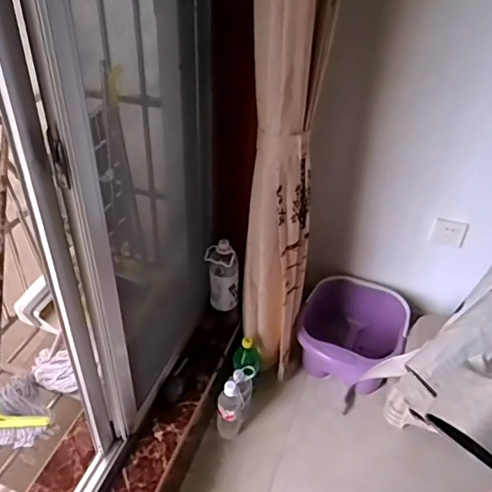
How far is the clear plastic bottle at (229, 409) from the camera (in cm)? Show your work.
Edge pixels: (231, 380), (229, 439)
Real span ≈ 17.5 cm
Apparent span = √((231 - 229)² + (439 - 380)²) = 59 px
Focal length ≈ 500 px
Distance from the camera = focal length × real span / apparent span = 500 × 17.5 / 59 = 148.3 cm
